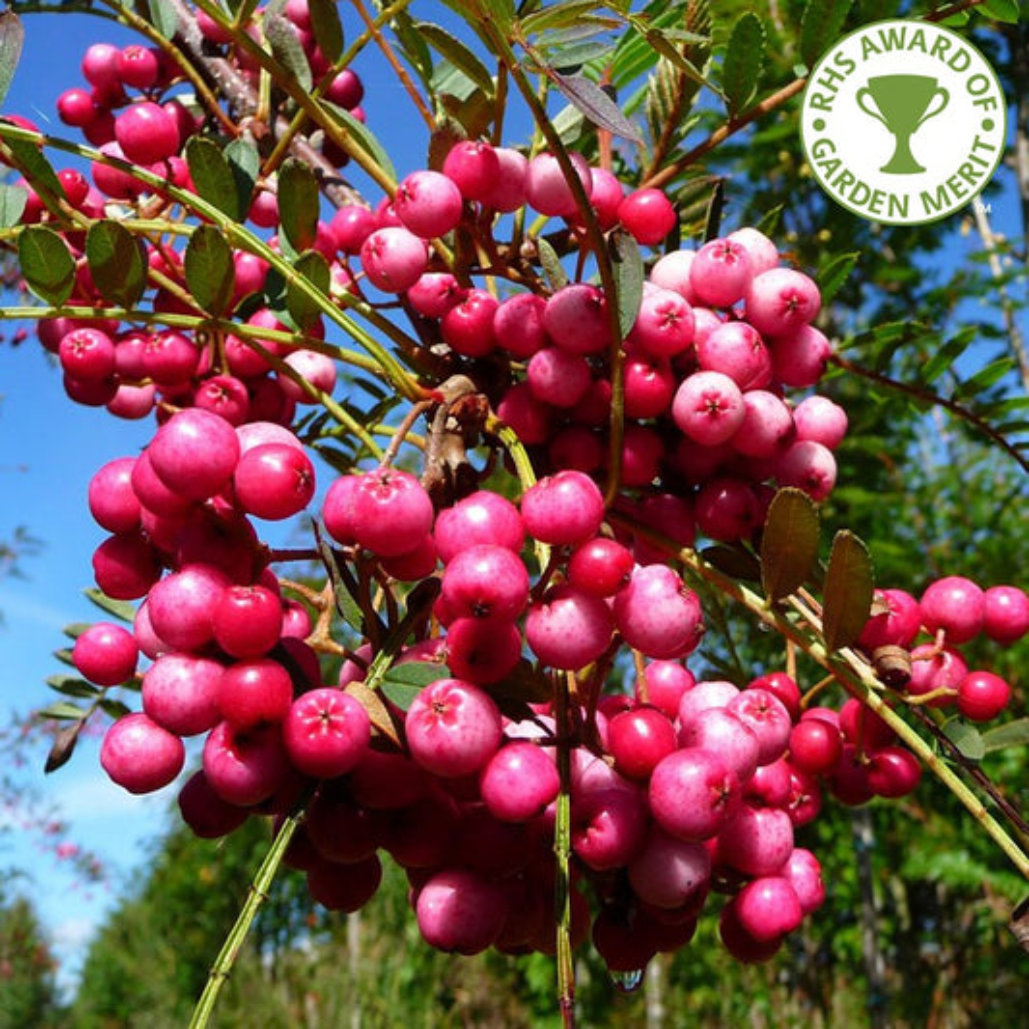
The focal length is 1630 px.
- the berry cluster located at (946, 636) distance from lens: 8.0 in
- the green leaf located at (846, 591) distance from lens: 6.9 in
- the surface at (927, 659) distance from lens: 7.9 in
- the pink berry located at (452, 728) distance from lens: 6.3 in
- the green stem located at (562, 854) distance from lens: 6.2 in
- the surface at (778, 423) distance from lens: 7.4 in
